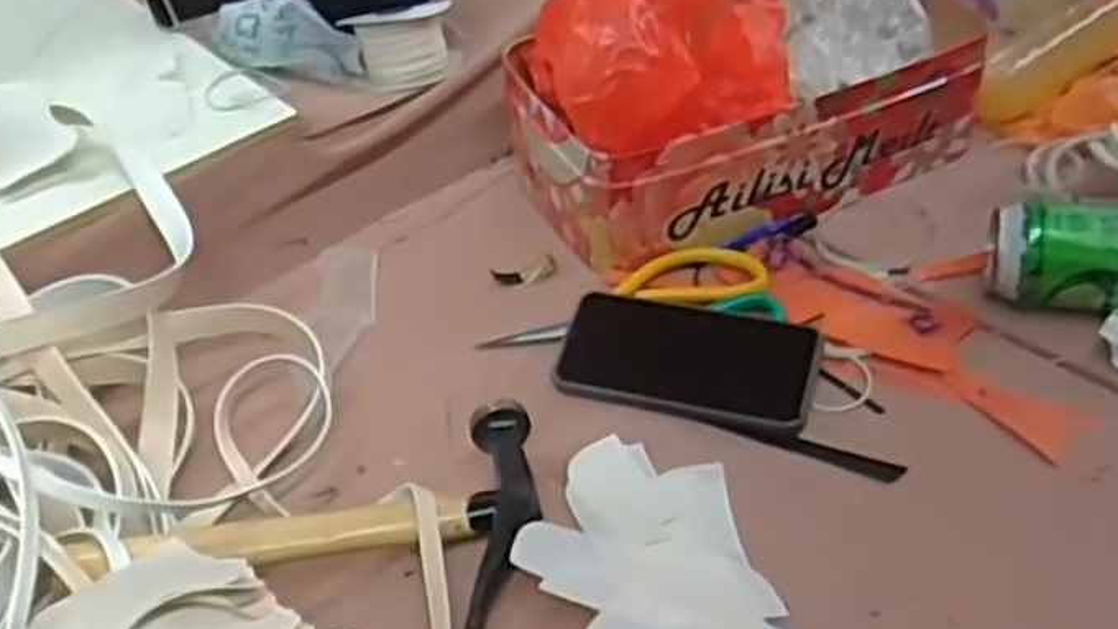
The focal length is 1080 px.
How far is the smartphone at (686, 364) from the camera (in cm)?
66.5
